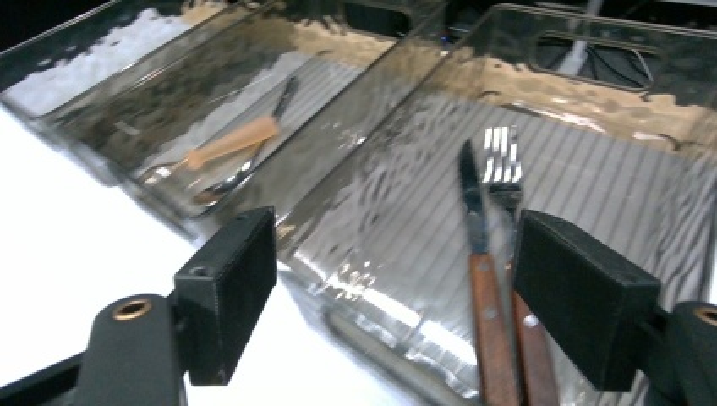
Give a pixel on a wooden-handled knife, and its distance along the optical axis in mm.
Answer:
[477,254], 222 mm

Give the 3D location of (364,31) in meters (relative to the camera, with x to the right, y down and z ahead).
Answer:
(0.006, -0.172, 0.368)

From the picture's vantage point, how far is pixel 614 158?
0.870 ft

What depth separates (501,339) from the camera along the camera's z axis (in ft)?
0.604

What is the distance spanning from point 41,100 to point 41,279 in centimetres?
21.6

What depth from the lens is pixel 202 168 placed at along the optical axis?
1.031 feet

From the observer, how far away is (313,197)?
0.182 metres

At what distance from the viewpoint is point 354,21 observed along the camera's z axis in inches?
14.49

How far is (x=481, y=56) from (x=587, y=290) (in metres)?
0.263

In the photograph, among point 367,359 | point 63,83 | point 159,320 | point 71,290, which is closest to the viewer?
point 159,320

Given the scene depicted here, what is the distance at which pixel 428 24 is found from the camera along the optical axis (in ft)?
0.934

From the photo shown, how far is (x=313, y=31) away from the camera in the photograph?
15.39 inches

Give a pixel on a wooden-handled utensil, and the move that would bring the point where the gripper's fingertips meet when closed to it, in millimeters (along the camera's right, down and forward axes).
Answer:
(234, 144), offset (-114, -56, 200)

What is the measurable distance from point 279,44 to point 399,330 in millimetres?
322

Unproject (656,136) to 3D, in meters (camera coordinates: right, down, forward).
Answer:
(0.220, -0.049, 0.268)

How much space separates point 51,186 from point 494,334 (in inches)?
15.06

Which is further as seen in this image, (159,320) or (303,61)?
(303,61)

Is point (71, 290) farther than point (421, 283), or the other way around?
point (71, 290)

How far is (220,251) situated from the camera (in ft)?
0.245
